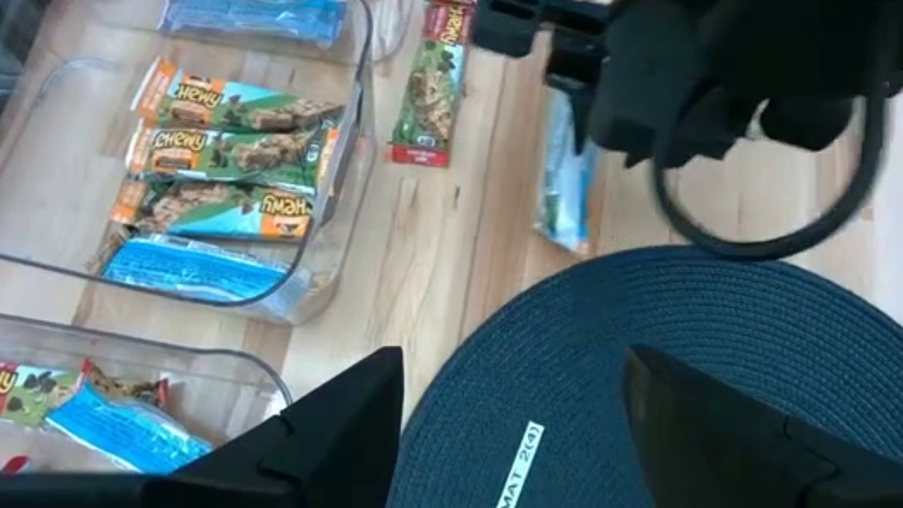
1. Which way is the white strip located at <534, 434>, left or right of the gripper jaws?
right
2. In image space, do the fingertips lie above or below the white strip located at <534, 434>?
above
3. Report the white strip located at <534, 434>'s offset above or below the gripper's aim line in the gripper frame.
down 13.9 centimeters
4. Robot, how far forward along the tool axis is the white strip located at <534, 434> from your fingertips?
17.3 centimeters
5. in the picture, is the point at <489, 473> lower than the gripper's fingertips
yes
